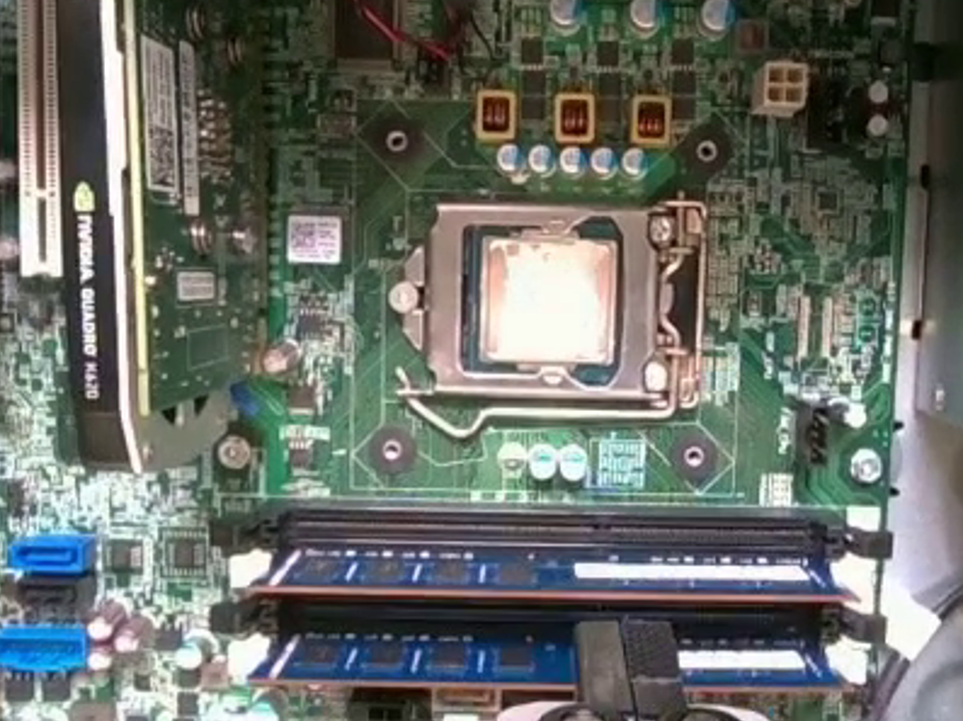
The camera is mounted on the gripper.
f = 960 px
For my lab report, what is the width of the CPU socket? Answer in a sentence.
=> To grasp the CPU socket, the gripper must open about 7.2 centimeters.
How far is the CPU socket at (549, 309) to the motherboard at (403, 180)? Answer in a sentence.
=> The straight-line distance between the CPU socket at (549, 309) and the motherboard at (403, 180) is 4.7 centimeters.
